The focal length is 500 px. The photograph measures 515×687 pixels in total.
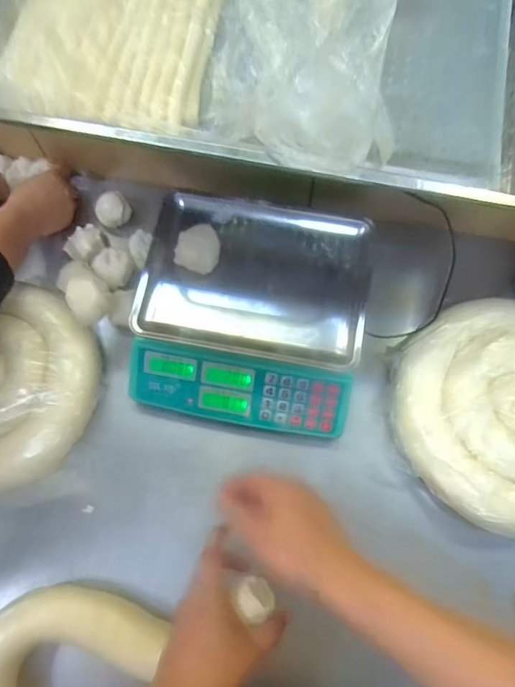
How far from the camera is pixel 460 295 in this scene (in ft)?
2.424

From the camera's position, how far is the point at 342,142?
467mm

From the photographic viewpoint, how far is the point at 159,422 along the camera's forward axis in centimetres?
66.6

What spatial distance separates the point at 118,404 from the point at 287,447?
229mm

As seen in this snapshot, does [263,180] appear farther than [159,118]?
Yes

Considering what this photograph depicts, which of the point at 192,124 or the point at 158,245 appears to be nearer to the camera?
the point at 192,124

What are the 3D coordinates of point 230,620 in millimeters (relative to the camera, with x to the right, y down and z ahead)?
(-26, 260, 471)

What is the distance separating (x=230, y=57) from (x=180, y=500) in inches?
21.00

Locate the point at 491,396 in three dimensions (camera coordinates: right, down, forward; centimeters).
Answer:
(28.5, 6.4, 61.0)

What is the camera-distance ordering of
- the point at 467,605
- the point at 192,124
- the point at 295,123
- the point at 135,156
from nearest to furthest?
the point at 295,123, the point at 192,124, the point at 467,605, the point at 135,156

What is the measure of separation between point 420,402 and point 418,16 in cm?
45.1

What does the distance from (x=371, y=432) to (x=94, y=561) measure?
0.390 meters

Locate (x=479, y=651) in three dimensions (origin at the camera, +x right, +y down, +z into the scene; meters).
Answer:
(0.138, 0.192, 0.313)

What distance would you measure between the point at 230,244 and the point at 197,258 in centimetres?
4.5

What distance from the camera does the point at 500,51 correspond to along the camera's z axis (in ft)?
1.834

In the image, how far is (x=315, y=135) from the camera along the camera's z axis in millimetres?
477

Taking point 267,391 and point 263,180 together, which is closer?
point 267,391

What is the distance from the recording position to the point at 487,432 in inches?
23.35

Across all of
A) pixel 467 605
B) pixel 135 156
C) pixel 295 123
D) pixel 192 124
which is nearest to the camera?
pixel 295 123

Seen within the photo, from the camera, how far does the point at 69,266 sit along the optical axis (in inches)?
27.75

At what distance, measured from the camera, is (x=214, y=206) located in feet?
2.157

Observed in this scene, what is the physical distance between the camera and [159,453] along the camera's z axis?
662mm

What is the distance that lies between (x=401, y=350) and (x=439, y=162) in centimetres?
23.1
